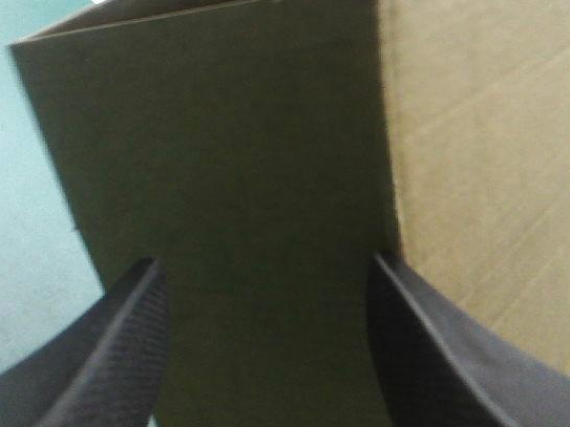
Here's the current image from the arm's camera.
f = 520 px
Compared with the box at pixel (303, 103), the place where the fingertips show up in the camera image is lower.
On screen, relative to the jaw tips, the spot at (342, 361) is lower.
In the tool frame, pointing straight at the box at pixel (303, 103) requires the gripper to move up.
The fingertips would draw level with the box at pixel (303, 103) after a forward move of 10 millimetres.
